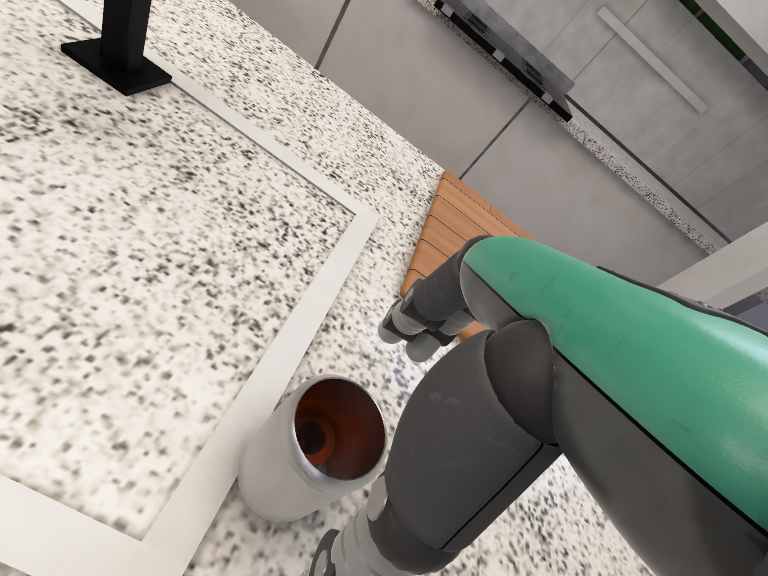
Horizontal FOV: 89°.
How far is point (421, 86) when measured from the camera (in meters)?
2.63

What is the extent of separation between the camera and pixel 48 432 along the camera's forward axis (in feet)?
0.82

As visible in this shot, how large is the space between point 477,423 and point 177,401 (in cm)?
28.2

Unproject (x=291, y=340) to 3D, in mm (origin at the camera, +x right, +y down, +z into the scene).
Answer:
(-91, 51, 385)

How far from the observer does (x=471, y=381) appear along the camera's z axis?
9.5cm

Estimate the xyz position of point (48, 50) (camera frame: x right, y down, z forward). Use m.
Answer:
(-0.374, -0.264, 0.438)

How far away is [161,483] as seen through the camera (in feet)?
0.88

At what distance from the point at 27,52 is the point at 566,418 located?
1.989ft

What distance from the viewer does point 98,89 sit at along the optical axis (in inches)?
17.50

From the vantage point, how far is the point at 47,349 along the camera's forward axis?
0.906 feet

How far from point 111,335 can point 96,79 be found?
0.34 m

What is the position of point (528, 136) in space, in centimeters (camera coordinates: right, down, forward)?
(97.6, -102.3, 265.3)

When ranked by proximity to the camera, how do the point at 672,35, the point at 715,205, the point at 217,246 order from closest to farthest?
1. the point at 217,246
2. the point at 672,35
3. the point at 715,205

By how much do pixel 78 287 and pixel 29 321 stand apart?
0.04m

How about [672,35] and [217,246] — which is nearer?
[217,246]

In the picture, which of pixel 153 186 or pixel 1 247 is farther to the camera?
pixel 153 186

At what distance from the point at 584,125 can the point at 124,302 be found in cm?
298.6

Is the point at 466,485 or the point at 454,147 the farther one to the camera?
the point at 454,147

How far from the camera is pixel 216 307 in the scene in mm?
366

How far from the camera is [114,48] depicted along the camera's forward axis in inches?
17.92

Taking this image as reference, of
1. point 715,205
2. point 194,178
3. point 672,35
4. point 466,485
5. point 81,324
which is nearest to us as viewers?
point 466,485

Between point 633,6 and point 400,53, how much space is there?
157.9cm

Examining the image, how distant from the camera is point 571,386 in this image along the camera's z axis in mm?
79
